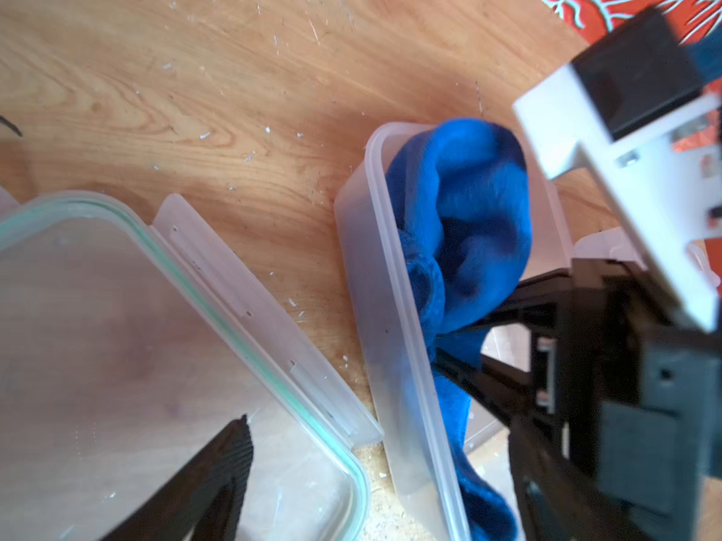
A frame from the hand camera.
1. Robot, how far forward along the approach axis is the blue cloth at column 457, row 206 from your fingertips? A rough figure will do.
8 centimeters.
2. Camera view: the blue cloth at column 457, row 206 left or right of the gripper?
Right.
3. how much sideways and how much vertical for the gripper to target the green seal at column 78, row 350
A rough figure will do.
Left 12 centimeters, then up 1 centimeter.
4. How far does the hand have to reach forward to get level with the green seal at column 78, row 350? A rough figure will do.
3 centimeters.
